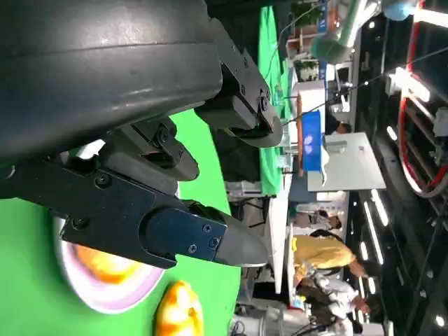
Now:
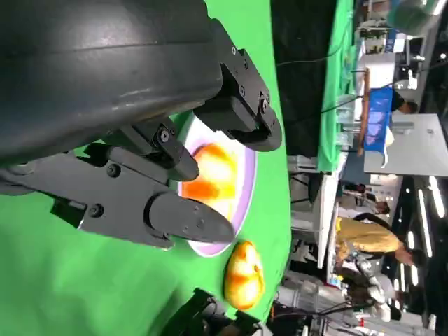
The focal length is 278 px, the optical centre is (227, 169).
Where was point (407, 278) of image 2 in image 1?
[365, 289]
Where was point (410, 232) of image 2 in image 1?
[362, 243]
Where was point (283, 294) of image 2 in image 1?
[249, 325]
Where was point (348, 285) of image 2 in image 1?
[311, 305]
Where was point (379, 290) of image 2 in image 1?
[339, 306]
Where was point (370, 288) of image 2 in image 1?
[331, 305]
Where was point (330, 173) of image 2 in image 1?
[275, 196]
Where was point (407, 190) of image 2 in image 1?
[354, 204]
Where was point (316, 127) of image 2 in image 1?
[255, 152]
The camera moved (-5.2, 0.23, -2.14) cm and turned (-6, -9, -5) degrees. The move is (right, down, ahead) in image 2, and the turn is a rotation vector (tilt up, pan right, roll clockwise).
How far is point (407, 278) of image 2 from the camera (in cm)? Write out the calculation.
In image 1: (365, 289)
Lens distortion: small
Corrected for the turn = (365, 289) rotated by (6, 9, 5) degrees = (406, 279)
Shift in x = 406 - 407 = -1 px, too small to triangulate
Estimated depth ≈ 461.6 cm
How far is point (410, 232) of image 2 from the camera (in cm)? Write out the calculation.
In image 1: (362, 243)
Lens distortion: small
Corrected for the turn = (362, 243) rotated by (6, 9, 5) degrees = (410, 232)
Shift in x = 410 - 410 = 0 px, too small to triangulate
Estimated depth ≈ 484.7 cm
